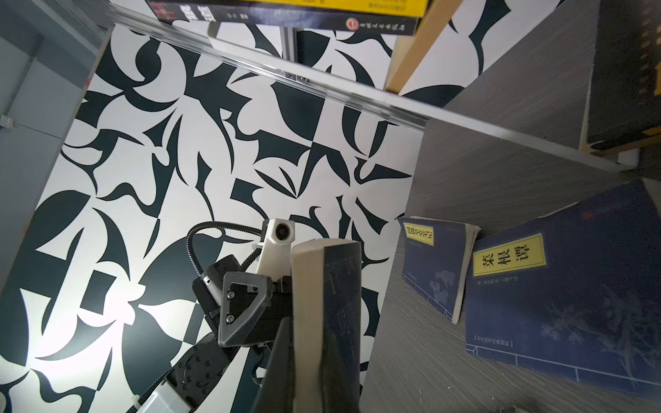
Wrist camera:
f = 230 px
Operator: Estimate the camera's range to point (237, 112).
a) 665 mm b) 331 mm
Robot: a) 665 mm
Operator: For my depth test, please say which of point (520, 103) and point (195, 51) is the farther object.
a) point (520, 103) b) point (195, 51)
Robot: b) point (195, 51)
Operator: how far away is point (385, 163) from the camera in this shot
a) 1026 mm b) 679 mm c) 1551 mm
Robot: b) 679 mm
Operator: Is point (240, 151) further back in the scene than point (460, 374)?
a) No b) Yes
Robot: b) Yes
